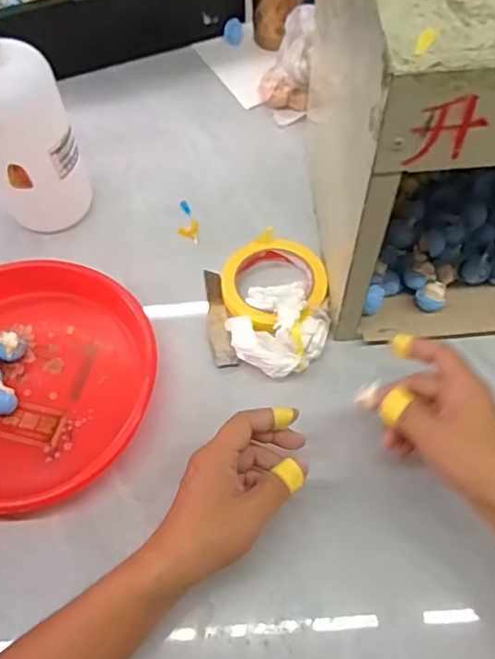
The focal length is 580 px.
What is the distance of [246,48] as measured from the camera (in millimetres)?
815

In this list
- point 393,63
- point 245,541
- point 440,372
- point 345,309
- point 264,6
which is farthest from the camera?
point 264,6

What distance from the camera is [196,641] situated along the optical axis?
1.413ft

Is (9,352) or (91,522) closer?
(91,522)

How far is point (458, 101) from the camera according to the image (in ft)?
1.177

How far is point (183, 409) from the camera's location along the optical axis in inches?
21.06

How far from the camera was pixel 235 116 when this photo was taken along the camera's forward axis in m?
0.746

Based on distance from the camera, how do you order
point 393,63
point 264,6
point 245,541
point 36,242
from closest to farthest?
point 393,63, point 245,541, point 36,242, point 264,6

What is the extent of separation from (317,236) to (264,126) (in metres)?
0.175

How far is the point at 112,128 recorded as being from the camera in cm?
72.4

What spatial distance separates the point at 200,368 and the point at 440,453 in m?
0.239

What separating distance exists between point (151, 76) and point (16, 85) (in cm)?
26.9

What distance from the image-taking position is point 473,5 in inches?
14.58

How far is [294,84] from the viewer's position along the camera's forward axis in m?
0.709

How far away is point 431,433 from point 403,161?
0.190 m

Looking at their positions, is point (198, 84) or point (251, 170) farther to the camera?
point (198, 84)

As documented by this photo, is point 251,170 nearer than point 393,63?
No

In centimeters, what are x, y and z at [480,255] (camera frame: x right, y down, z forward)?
(22.4, -6.7, 57.8)

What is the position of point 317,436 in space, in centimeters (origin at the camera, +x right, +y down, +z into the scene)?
(6.5, 10.1, 52.8)

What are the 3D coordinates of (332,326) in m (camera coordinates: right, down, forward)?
(0.082, 0.001, 0.568)

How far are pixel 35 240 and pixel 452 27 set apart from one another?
470mm

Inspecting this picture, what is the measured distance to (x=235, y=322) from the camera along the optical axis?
56.2 cm

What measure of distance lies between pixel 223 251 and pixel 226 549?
339 mm
